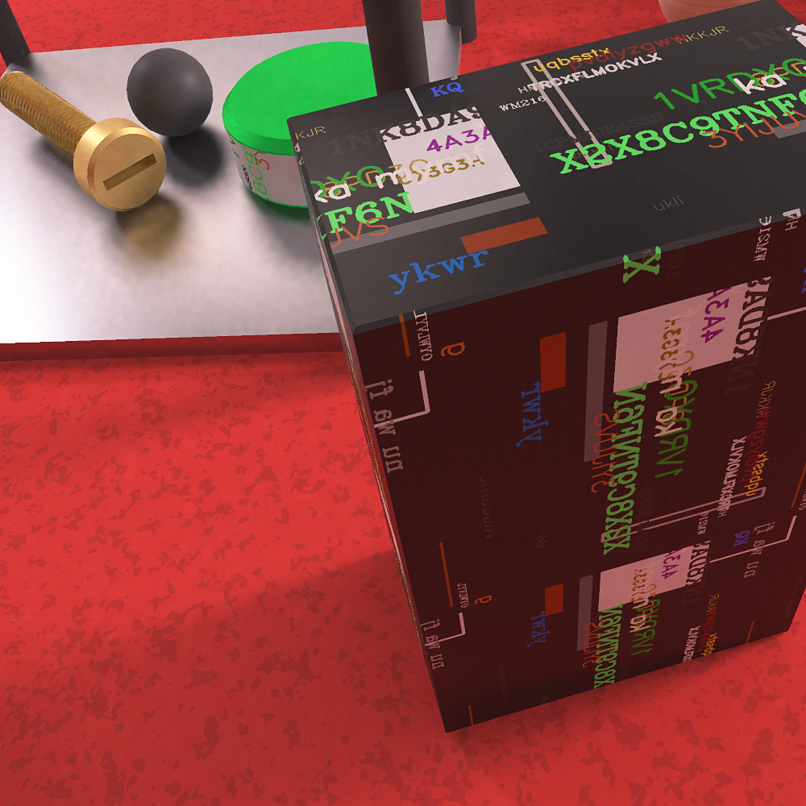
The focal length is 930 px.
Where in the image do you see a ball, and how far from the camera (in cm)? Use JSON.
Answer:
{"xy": [169, 92], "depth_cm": 42.4}

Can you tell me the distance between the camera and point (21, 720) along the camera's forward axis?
10.80 inches

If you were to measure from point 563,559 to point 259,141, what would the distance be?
24.6cm

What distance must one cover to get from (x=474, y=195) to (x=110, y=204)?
29.1cm

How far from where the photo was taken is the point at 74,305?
379mm

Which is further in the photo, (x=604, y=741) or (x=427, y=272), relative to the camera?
(x=604, y=741)

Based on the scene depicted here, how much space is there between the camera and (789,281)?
154 mm

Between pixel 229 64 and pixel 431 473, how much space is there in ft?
1.28

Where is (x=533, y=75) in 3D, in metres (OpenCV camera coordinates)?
(0.025, -0.063, 0.178)

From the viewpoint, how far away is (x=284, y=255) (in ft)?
1.26

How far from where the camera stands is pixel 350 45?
1.377 feet

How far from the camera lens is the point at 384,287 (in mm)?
144

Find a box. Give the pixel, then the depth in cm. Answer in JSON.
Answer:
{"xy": [580, 349], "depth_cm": 15.4}

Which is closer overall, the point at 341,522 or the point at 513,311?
the point at 513,311

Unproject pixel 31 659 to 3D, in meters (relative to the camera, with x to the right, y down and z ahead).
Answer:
(-0.115, 0.079, 0.287)

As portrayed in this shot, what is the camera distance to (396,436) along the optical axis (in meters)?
0.16

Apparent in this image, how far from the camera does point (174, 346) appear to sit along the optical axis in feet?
1.19

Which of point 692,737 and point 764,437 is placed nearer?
point 764,437

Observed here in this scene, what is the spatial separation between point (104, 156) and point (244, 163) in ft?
0.19
